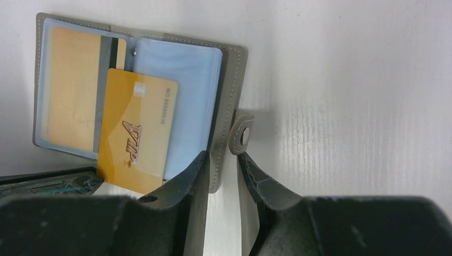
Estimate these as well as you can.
> Does the hand's line of travel pass the wallet at x=204, y=64 at a distance of 2 centimetres or less? Return a boolean.
False
> Does the hand's line of travel pass the gold VIP card at x=140, y=94 at a distance of 2.8 centimetres or less? Return a boolean.
False
> How far must the jaws travel forward to reach the level of the gold VIP card at x=140, y=94, in cm? No need to be exact.
Approximately 4 centimetres.
> What's the camera depth reading for the wallet at x=204, y=64, in cm? No need to be exact.
Approximately 15 centimetres.
